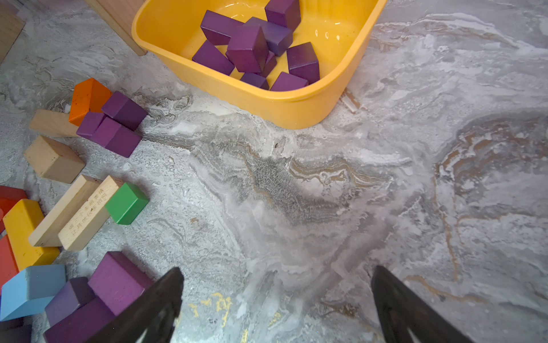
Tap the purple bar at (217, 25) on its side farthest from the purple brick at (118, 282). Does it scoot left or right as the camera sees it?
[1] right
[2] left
2
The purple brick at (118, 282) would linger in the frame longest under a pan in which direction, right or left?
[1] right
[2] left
2
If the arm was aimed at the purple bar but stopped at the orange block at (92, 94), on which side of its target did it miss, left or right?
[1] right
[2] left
2
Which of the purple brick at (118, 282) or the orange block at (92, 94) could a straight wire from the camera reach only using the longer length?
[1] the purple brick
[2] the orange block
2
